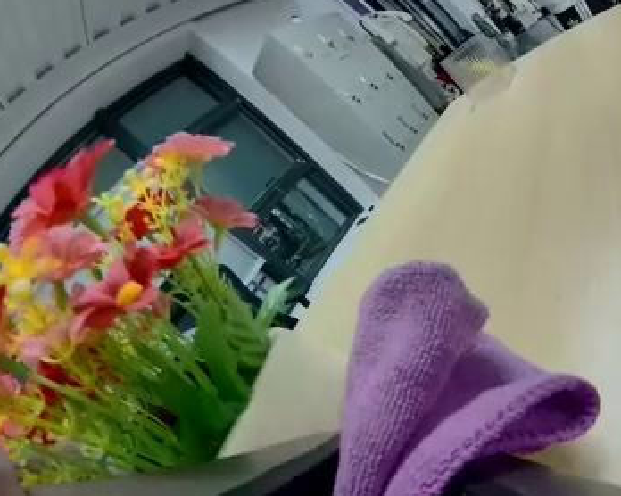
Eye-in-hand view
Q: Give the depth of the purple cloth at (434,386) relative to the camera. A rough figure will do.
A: Depth: 7 cm.
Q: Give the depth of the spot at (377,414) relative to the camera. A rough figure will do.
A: Depth: 7 cm.
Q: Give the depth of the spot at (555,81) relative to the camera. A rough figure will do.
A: Depth: 29 cm.
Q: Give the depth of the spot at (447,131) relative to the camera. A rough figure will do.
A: Depth: 54 cm.
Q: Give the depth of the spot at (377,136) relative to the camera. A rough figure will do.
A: Depth: 197 cm.
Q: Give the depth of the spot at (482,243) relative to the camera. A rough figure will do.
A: Depth: 21 cm.
